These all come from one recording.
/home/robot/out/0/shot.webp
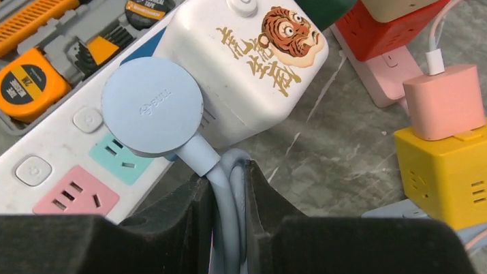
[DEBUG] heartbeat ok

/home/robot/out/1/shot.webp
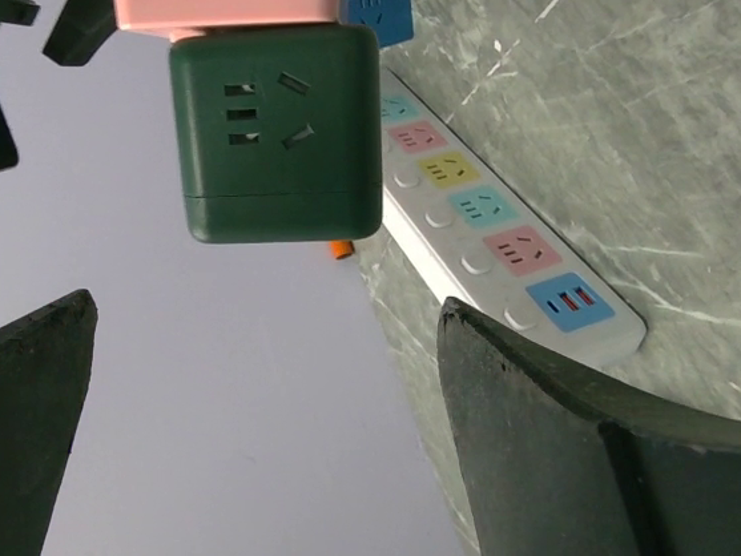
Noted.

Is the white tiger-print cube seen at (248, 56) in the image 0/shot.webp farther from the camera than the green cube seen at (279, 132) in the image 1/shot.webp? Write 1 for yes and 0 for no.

0

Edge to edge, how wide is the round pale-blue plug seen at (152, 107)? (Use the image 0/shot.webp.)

~37 mm

